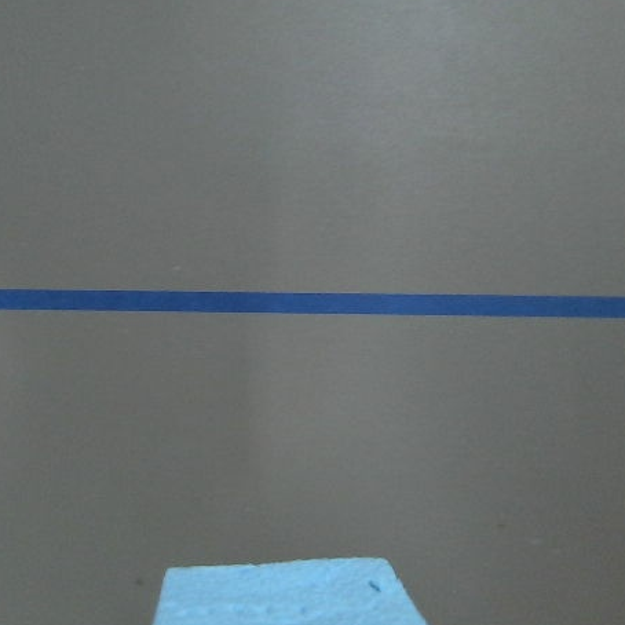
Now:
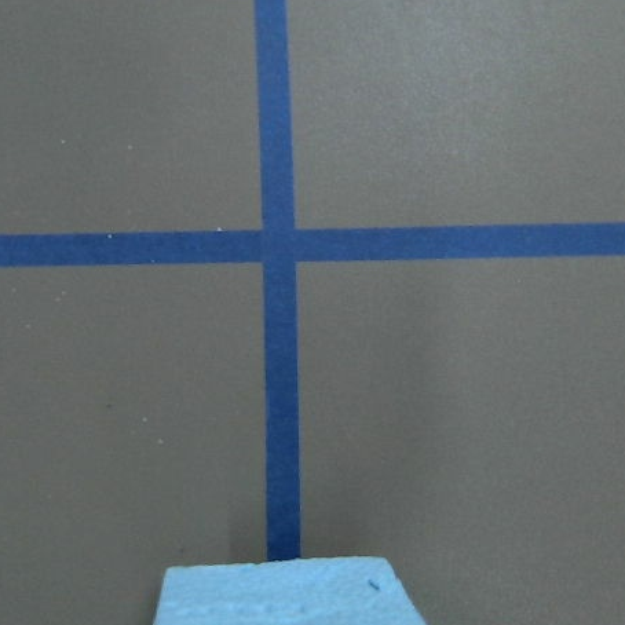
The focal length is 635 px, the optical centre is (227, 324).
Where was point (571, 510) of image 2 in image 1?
[80, 464]
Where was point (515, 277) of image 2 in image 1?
[57, 322]
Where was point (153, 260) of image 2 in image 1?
out of view
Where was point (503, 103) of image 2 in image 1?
[57, 212]
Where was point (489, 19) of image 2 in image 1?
[52, 157]
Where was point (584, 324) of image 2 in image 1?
[96, 352]
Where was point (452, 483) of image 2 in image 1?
[11, 445]
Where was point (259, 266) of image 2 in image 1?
out of view
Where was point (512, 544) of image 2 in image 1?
[44, 482]
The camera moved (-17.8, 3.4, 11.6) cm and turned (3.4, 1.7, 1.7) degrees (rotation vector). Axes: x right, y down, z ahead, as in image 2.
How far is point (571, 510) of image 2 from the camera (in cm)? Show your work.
Same point in image 1: (80, 464)
Lens distortion: small
Corrected for the turn = (80, 464) rotated by (-3.4, -1.7, -1.7) degrees = (62, 510)
Disparity in x = 62 - 571 = -509 px
Pixels from centre = 62 - 227 = -165 px
Depth = (focal length × move right - pixels from centre × move ahead) / disparity = (635 × (-17.8) - (-165) × 11.6) / (-509) = (-11303 - (-1914)) / (-509) = -9389 / (-509) = 18.4 cm
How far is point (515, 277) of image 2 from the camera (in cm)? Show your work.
Same point in image 1: (57, 322)
Lens distortion: small
Corrected for the turn = (57, 322) rotated by (-3.4, -1.7, -1.7) degrees = (37, 365)
Disparity in x = 37 - 515 = -478 px
Pixels from centre = 37 - 227 = -190 px
Depth = (focal length × move right - pixels from centre × move ahead) / disparity = (635 × (-17.8) - (-190) × 11.6) / (-478) = (-11303 - (-2204)) / (-478) = -9099 / (-478) = 19.0 cm
